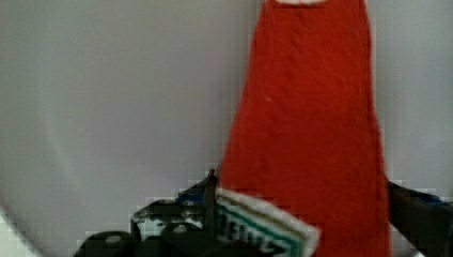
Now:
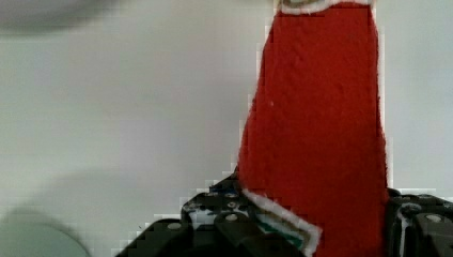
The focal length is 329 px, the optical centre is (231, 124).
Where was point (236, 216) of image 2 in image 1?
on the gripper
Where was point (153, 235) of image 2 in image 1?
on the gripper
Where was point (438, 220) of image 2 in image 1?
on the gripper
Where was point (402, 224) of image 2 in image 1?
on the gripper
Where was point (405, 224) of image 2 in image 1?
on the gripper
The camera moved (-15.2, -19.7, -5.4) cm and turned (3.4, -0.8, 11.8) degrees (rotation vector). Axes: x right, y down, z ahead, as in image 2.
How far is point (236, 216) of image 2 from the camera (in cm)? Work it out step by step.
In image 1: it moves with the camera, so can't triangulate
Depth by eye ≈ 10.9 cm
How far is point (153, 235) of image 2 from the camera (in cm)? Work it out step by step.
In image 1: it moves with the camera, so can't triangulate
Depth by eye ≈ 9.7 cm
